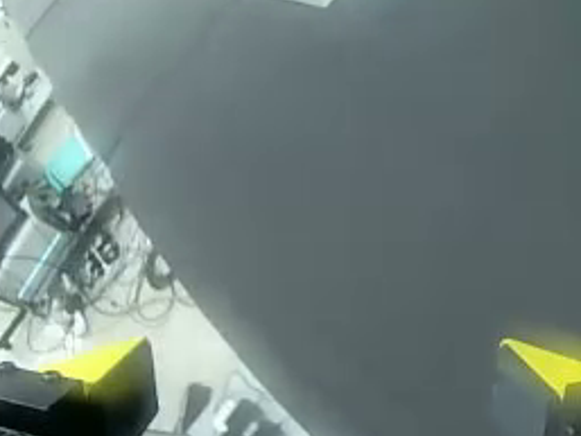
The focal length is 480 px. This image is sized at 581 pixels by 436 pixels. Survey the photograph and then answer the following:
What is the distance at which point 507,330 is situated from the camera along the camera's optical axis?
315 mm

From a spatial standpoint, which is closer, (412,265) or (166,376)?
(412,265)

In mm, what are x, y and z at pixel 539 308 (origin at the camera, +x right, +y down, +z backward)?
(177, 69, -307)

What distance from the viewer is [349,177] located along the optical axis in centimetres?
44.8

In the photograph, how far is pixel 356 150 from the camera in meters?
0.46

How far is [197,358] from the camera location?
1.44 m

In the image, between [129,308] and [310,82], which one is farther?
[129,308]

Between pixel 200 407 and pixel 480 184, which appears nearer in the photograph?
pixel 480 184

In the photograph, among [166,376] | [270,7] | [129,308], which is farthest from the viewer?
[129,308]

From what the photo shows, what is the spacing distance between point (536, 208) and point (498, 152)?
0.208ft

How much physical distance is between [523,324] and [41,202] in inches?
84.34

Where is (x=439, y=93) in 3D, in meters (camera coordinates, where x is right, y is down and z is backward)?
(0.142, -0.118, -0.429)

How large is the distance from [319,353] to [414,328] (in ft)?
0.28

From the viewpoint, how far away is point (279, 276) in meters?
0.45

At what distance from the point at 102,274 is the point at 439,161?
173.5cm

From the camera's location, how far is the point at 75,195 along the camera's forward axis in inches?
81.65

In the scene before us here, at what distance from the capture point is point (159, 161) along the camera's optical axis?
0.63 metres

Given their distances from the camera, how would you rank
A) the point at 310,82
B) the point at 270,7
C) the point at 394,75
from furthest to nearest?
1. the point at 270,7
2. the point at 310,82
3. the point at 394,75

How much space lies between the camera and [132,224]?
6.249ft

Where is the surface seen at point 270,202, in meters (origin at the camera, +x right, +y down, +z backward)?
(-0.021, -0.016, -0.489)

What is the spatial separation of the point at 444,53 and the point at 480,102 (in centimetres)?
7.9

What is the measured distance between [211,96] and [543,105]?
0.43m

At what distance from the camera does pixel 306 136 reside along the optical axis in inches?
19.69
